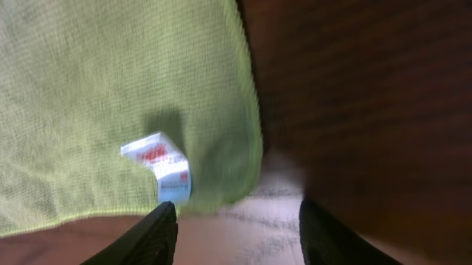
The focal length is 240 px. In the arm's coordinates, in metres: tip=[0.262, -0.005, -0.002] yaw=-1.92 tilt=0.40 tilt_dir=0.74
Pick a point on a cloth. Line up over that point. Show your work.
Cloth: pixel (123, 69)
Going straight down, the gripper lands at: (241, 206)
Error right in the image ≈ -0.058 m
Error up in the image ≈ 0.058 m
Image right, in the arm's axes = (cos(yaw), sin(yaw)) = (cos(-1.92), sin(-1.92)) = (-0.342, -0.940)
Image up, in the arm's axes = (-sin(yaw), cos(yaw)) = (0.940, -0.342)
Move = error right × image right + error up × image up = -0.058 × (-0.342, -0.940) + 0.058 × (0.940, -0.342) = (0.074, 0.035) m
Goal = tip + move = (0.262, -0.005) + (0.074, 0.035) = (0.336, 0.030) m
Length of the move = √(0.074² + 0.035²) = 0.082 m
Lined up before moving (within 0.02 m)? 0.082 ≥ 0.02, so no
